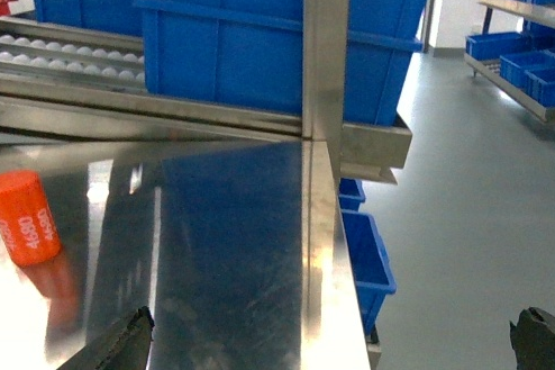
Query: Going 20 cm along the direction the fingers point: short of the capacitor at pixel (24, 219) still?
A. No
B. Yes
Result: B.
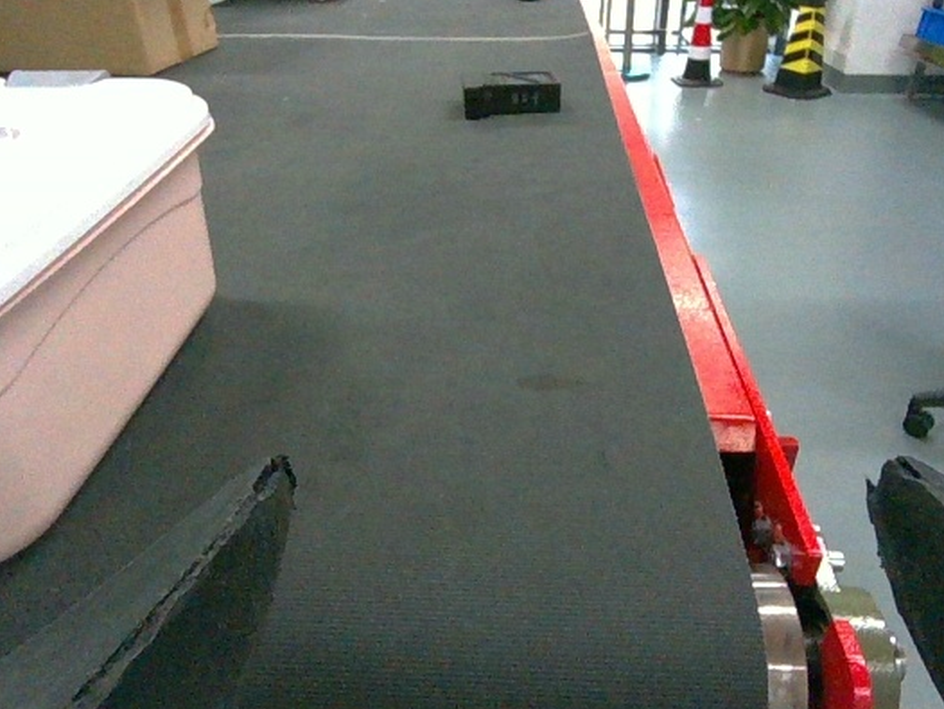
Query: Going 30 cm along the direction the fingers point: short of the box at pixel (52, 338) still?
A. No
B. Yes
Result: A.
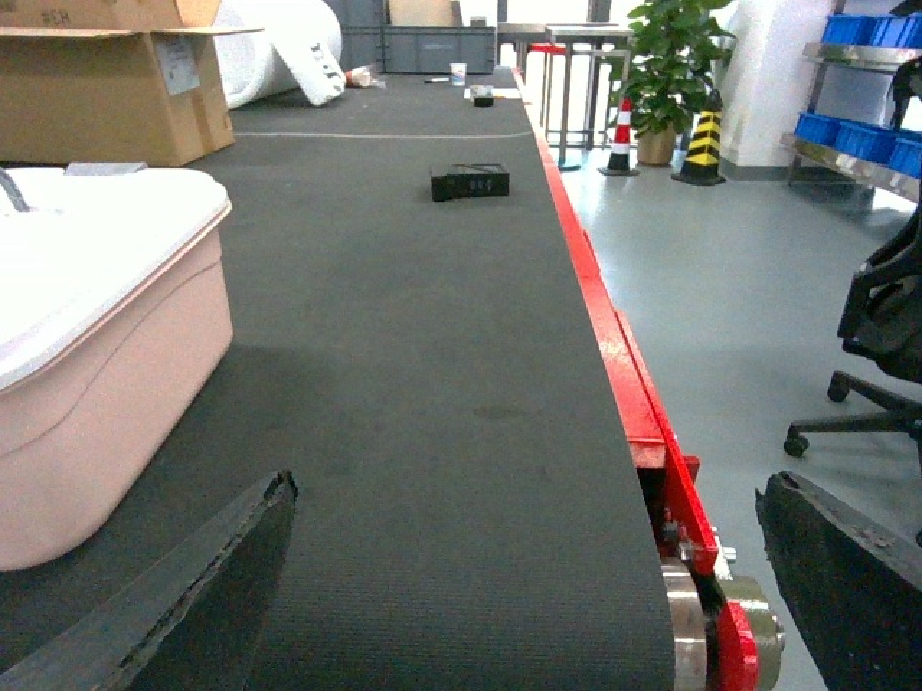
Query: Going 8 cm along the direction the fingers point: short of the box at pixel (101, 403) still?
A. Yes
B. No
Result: A.
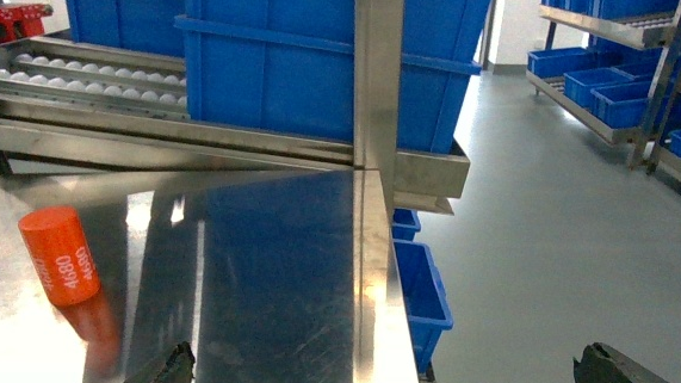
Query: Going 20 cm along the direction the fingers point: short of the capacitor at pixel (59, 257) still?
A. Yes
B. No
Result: A.
